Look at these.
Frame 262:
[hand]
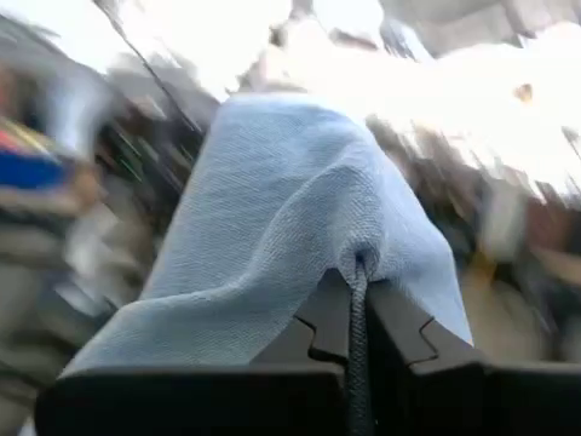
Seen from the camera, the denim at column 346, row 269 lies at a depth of 0.100 m.
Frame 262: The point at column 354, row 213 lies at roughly 0.108 m from the camera.
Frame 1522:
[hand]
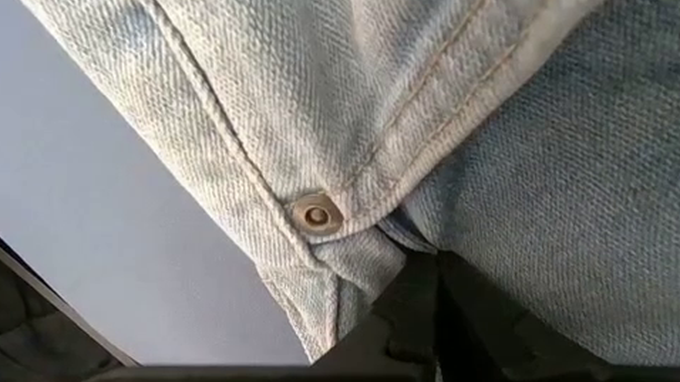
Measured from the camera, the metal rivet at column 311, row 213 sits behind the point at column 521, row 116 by 0.022 m.
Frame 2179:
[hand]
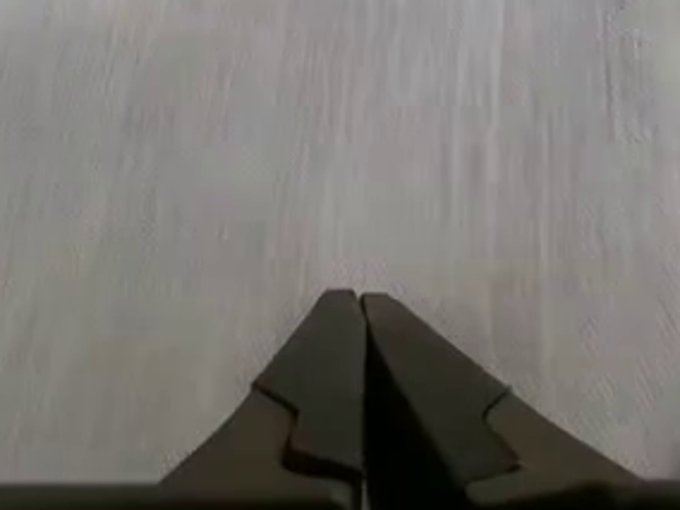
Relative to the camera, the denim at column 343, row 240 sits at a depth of 0.124 m.
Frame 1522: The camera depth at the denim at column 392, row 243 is 0.102 m.
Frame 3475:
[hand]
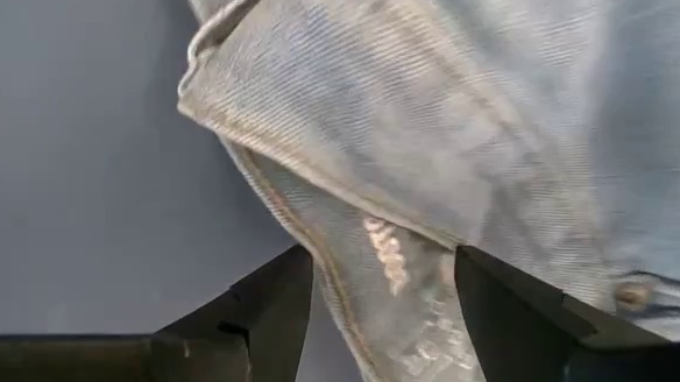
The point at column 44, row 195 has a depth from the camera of 0.090 m.
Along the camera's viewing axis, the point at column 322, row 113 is 0.100 m out.
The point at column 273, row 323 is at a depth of 0.068 m.
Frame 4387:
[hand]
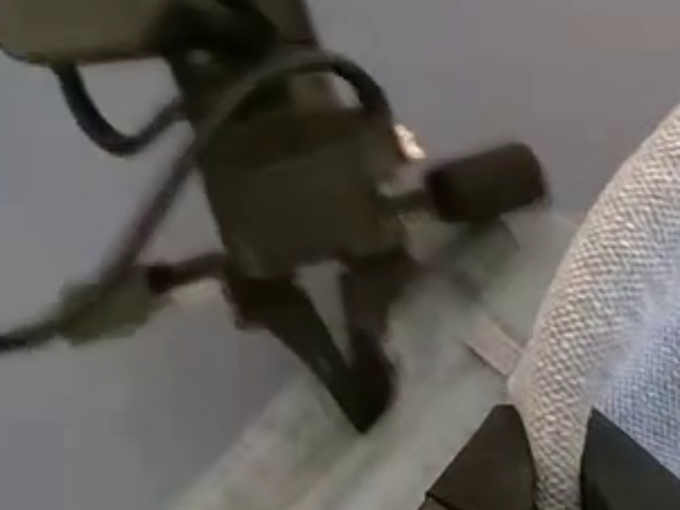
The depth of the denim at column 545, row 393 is 0.091 m.
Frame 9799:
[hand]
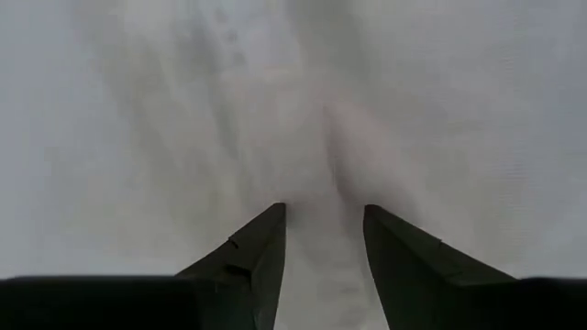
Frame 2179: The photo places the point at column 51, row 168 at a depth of 0.122 m.
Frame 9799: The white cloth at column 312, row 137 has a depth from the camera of 0.118 m.
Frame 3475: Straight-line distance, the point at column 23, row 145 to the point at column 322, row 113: 0.069 m.
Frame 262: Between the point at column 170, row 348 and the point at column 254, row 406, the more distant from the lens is the point at column 170, row 348.
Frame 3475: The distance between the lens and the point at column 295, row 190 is 0.106 m.
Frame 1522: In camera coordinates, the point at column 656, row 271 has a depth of 0.080 m.
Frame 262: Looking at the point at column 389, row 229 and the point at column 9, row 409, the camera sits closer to the point at column 389, row 229.
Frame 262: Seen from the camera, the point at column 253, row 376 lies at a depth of 0.035 m.
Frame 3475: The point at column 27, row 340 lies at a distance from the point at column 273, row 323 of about 0.039 m.
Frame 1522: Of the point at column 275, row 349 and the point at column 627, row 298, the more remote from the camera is the point at column 275, row 349.
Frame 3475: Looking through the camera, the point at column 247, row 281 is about 0.077 m away.
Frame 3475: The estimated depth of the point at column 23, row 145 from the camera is 0.086 m.
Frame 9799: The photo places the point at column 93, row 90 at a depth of 0.116 m.
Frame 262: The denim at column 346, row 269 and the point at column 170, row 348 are 0.058 m apart.
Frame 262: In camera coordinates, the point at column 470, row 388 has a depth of 0.041 m.
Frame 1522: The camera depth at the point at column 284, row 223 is 0.103 m.
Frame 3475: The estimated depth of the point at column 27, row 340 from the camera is 0.035 m.
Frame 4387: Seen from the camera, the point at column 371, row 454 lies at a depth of 0.320 m.
